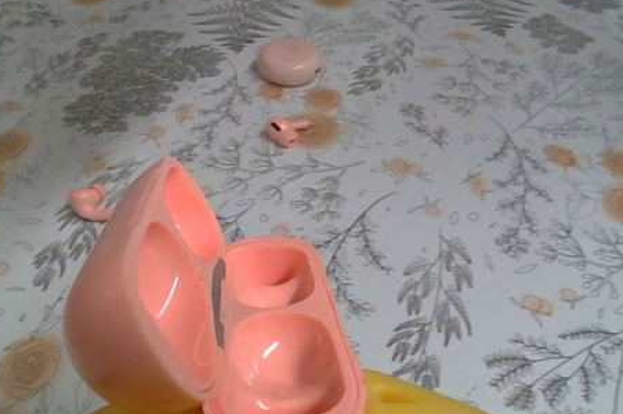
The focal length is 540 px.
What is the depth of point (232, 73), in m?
0.42
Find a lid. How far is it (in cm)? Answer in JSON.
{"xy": [142, 324], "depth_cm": 5.6}
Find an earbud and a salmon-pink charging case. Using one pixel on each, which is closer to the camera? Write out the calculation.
Earbud: pixel (84, 200), depth ≈ 30.0 cm
Salmon-pink charging case: pixel (183, 318), depth ≈ 7.2 cm
Depths: 7.2 < 30.0
Closer: salmon-pink charging case
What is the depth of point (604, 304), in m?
0.26
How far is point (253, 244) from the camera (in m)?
0.11
